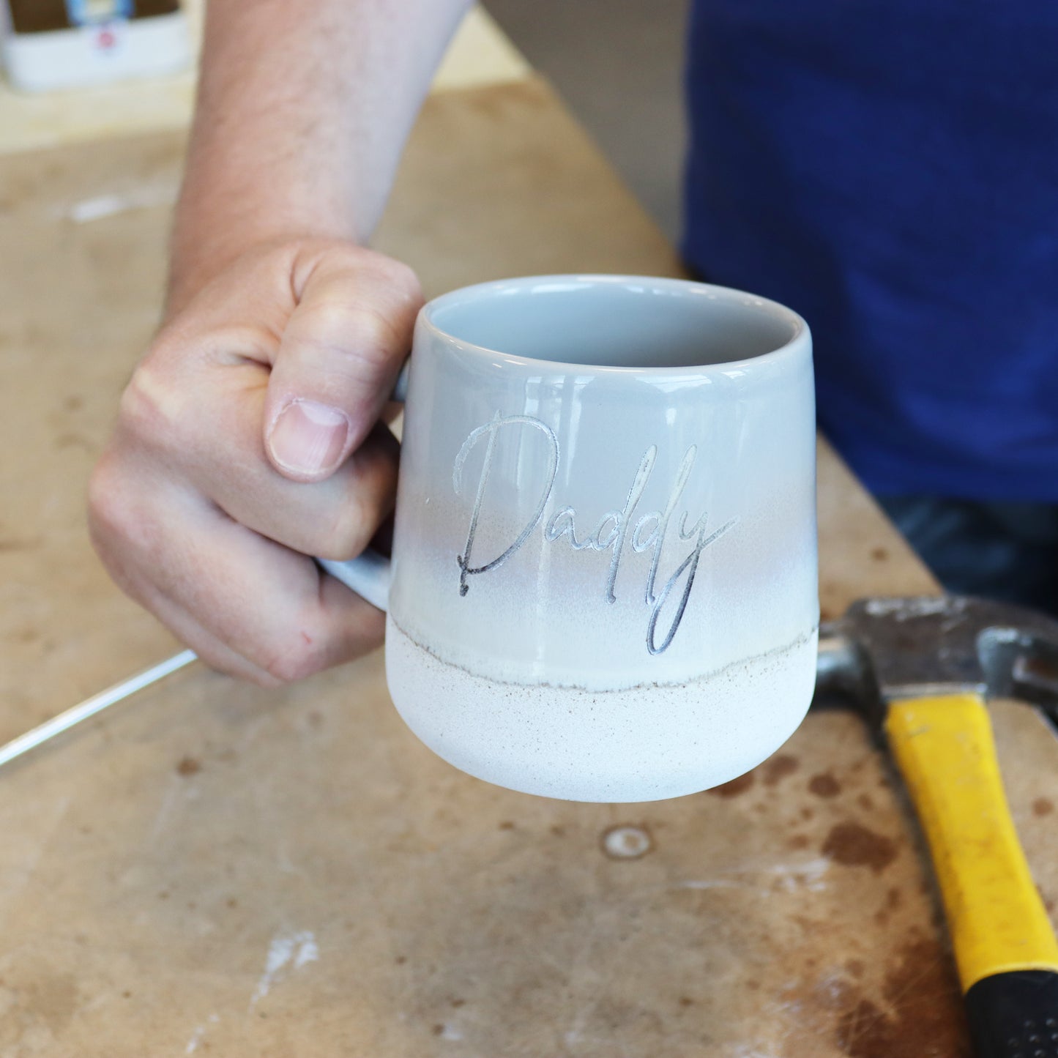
Prompt: Estimate the distance between the camera and the point at (371, 868). A rough figure will do.
Response: 453 mm

Prompt: Estimate how far from the lens the ceramic mug near (603, 534) is. A rough figure will do.
Response: 352 mm

Prompt: How far is the point at (608, 682) from where the picture was taken? A rough figure will do.
Response: 360 mm

Prompt: What's the as-the-crow-flies distance from the point at (608, 682) to the ceramic mug near (603, 534)? A rough figure will do.
Response: 32 mm

Prompt: Guess how far the point at (649, 583) is from the lens. A rough figure will do.
Response: 355 mm

